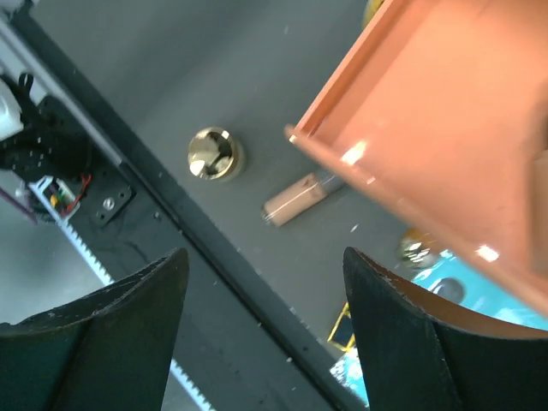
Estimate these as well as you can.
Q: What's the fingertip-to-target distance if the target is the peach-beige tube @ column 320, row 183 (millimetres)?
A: 224
